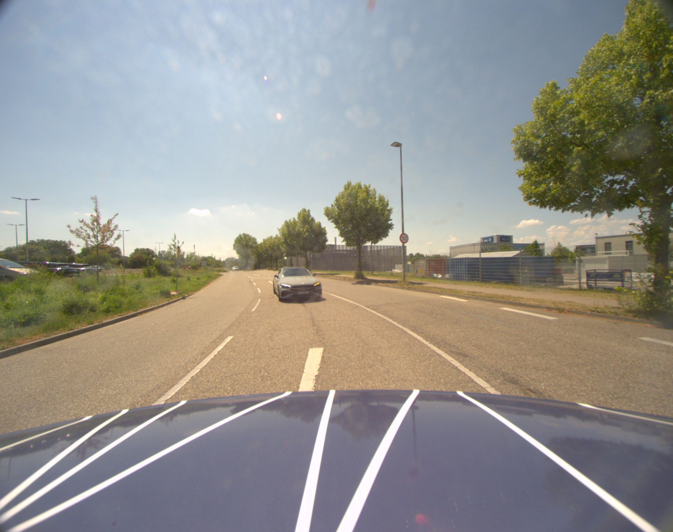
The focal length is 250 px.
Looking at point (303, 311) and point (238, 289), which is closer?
point (303, 311)

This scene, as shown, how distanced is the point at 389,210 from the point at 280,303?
11632 millimetres

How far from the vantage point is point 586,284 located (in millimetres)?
12530

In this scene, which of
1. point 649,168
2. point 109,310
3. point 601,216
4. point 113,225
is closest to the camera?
point 649,168

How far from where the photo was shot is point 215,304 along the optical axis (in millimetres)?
11042

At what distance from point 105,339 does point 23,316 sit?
103 inches

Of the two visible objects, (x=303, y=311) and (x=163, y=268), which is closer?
(x=303, y=311)

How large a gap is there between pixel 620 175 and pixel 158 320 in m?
13.5

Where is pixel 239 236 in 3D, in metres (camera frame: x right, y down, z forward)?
(-28.36, -8.54, 71.40)

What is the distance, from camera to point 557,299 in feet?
31.8

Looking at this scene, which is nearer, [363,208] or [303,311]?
[303,311]

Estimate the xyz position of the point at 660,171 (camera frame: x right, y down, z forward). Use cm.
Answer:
(701, -205, 548)

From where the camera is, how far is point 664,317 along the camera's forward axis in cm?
559

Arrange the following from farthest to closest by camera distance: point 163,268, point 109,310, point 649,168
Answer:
point 163,268
point 109,310
point 649,168

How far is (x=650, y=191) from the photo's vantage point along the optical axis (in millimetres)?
5899

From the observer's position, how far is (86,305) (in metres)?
7.89

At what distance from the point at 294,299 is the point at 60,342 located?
647 centimetres

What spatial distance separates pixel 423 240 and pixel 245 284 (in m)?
15.5

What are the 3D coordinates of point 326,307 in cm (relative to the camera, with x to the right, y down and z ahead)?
(-38, 158, 953)

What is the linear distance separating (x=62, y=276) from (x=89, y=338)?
10231 millimetres

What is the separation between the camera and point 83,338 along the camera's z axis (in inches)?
242

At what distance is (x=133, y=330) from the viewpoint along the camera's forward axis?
695 cm

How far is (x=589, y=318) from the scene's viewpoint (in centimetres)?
619
